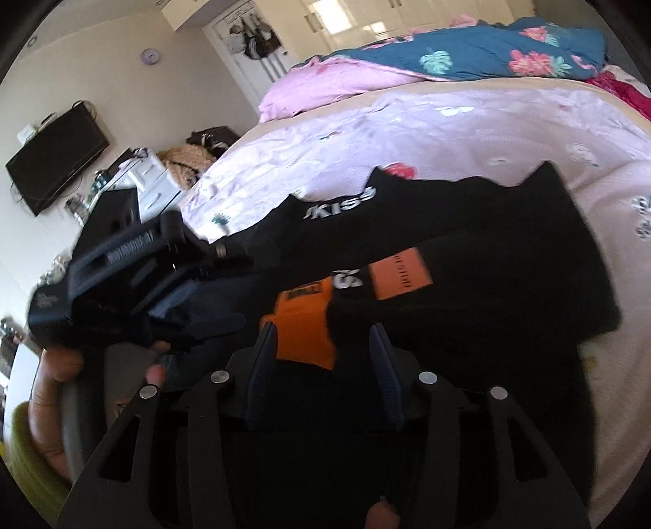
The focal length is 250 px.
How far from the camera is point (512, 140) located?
0.249 m

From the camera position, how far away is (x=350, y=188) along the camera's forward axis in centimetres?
32.6

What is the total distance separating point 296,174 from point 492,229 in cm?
35.0

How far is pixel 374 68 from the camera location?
750mm

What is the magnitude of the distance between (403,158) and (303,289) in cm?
24.6

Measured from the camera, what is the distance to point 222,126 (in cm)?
198.6

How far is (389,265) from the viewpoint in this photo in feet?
0.664

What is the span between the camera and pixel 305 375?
16.5 cm

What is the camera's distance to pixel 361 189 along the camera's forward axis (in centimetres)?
31.5

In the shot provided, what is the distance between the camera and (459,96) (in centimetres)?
38.3

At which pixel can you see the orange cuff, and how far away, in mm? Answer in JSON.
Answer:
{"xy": [305, 330], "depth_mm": 186}

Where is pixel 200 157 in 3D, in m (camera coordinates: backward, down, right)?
(-1.557, -0.813, -0.907)

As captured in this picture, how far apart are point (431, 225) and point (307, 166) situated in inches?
11.80

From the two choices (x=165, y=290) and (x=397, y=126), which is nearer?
(x=165, y=290)

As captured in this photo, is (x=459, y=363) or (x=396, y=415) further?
(x=459, y=363)

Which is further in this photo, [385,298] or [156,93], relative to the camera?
[156,93]

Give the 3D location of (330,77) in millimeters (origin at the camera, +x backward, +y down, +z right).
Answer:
(-856, -828, 29)

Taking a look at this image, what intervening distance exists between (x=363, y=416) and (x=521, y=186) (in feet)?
0.848
